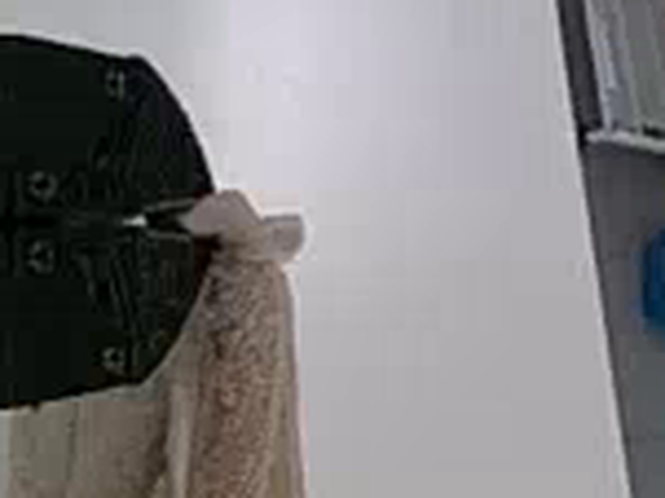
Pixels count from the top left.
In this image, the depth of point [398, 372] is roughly 0.492 metres.
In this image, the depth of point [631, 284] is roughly 2.030 metres.
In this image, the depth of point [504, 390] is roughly 0.536 metres.
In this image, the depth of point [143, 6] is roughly 0.443 metres.
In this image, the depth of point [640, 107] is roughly 2.075 metres.
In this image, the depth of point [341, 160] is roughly 0.496 metres.
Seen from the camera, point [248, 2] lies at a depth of 0.480 metres.
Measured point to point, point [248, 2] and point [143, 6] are 0.058 metres apart.
